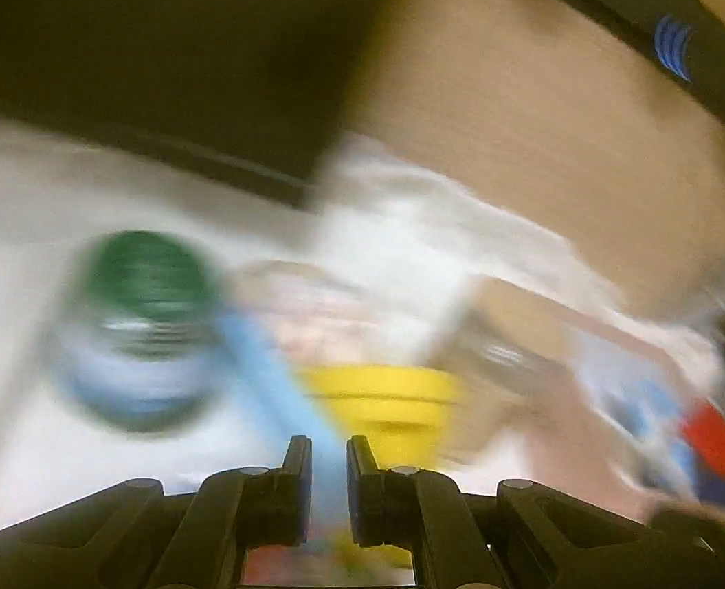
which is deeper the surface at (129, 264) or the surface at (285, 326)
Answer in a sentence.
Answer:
Ranking the surface at (129, 264) and the surface at (285, 326) by depth, the farther comes out as the surface at (285, 326).
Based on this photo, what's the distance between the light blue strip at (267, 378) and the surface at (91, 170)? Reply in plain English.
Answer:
Straight-line distance, the light blue strip at (267, 378) to the surface at (91, 170): 229 millimetres.
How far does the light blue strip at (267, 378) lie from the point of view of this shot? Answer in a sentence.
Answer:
The z-distance from the camera to the light blue strip at (267, 378) is 225 millimetres.
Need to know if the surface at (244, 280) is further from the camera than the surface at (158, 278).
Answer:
yes
